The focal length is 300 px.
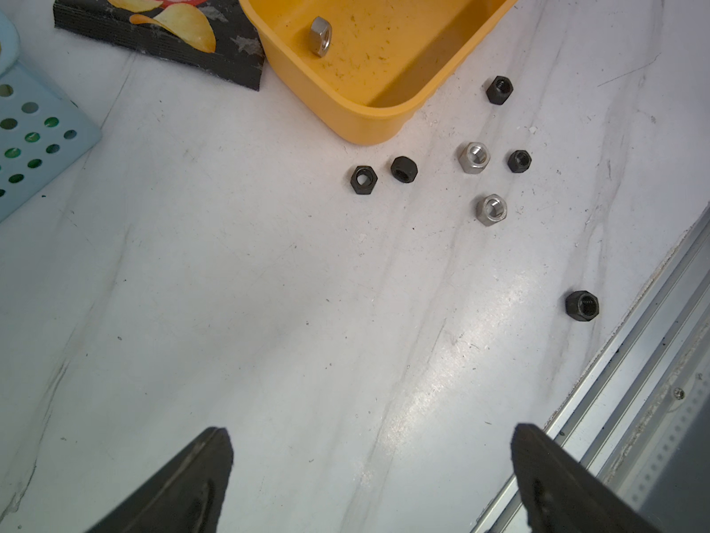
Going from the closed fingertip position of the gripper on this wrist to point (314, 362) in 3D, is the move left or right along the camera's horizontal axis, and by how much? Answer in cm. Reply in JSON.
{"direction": "left", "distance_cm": 3.4}

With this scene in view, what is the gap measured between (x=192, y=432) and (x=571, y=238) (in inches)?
14.53

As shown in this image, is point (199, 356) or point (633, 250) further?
point (633, 250)

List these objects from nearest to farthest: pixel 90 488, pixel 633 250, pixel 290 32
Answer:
pixel 90 488 < pixel 290 32 < pixel 633 250

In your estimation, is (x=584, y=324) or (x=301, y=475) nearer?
(x=301, y=475)

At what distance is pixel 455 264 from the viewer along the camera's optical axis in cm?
27.0

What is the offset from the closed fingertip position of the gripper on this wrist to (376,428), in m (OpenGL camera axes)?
(0.016, -0.074, -0.150)

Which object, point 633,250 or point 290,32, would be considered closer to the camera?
point 290,32

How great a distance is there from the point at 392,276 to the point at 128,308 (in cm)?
21.1

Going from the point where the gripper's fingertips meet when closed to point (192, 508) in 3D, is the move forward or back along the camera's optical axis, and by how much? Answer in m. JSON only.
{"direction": "back", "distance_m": 0.021}

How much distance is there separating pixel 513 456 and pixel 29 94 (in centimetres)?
30.4

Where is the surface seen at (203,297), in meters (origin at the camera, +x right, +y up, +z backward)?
(-0.120, -0.023, -0.238)

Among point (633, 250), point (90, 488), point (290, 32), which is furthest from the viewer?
point (633, 250)

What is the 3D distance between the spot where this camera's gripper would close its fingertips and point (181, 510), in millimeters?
49

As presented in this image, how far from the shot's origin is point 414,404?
25.1cm

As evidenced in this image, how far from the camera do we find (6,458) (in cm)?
21.0

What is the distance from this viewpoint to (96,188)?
0.777 feet

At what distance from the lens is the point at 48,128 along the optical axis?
0.669 feet

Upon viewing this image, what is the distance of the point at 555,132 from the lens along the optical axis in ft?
0.983

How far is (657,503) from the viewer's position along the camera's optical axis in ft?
0.889

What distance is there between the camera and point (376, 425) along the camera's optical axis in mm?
245

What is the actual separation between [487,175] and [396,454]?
247 mm

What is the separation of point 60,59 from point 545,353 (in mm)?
473

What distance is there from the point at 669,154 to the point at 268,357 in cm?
45.3

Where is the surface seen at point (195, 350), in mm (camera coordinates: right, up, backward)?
(-123, -61, -234)

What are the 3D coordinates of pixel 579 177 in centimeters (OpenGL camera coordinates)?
(22.6, 8.4, -29.8)

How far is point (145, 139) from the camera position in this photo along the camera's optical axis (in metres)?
0.246
